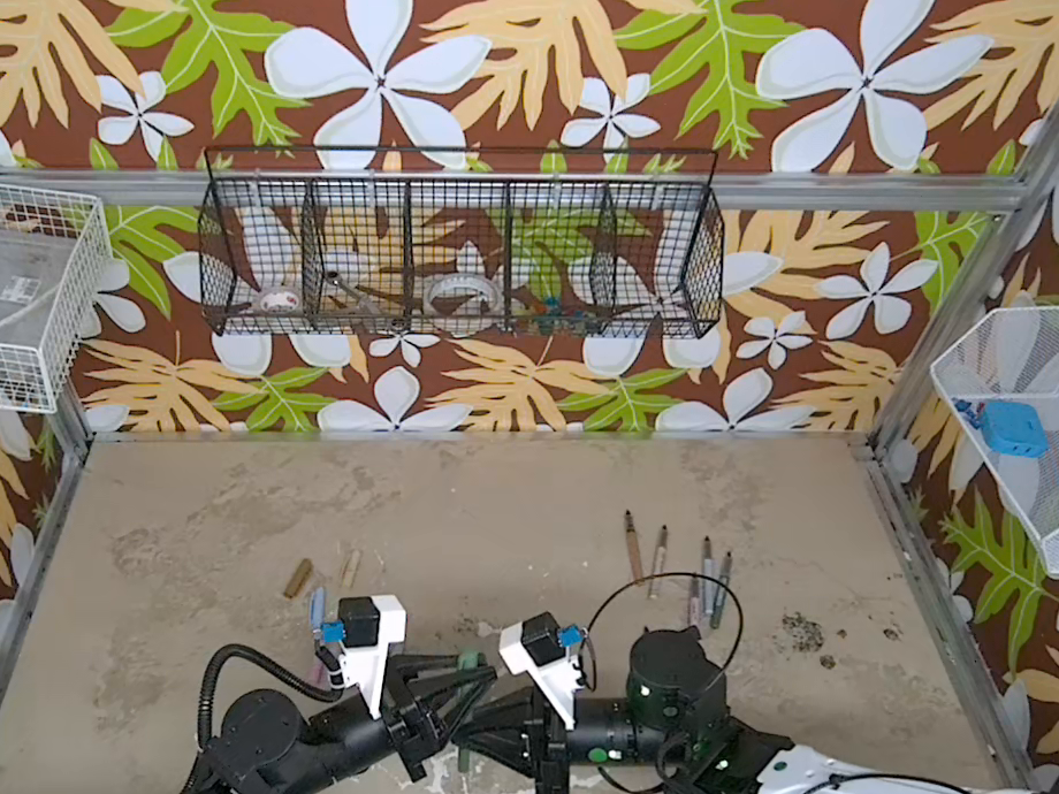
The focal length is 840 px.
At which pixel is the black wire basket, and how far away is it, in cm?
(462, 243), 100.1 cm
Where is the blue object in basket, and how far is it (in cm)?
(1010, 427), 87.1 cm
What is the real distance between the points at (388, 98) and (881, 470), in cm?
87.1
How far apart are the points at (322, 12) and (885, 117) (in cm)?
59.7
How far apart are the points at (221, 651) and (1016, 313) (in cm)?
98.8
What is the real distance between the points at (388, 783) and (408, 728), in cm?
28.6
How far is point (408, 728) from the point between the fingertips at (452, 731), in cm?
10.2
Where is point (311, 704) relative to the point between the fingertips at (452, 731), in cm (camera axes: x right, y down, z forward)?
-11.7, -3.3, -4.6
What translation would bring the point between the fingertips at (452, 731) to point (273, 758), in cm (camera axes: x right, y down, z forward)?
-12.7, -1.9, -15.2
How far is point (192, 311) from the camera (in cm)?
107.8
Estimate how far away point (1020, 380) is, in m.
0.98
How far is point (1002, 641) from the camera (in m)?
1.01
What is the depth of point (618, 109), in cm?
89.4
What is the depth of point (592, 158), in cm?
92.4
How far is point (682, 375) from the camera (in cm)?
118.7
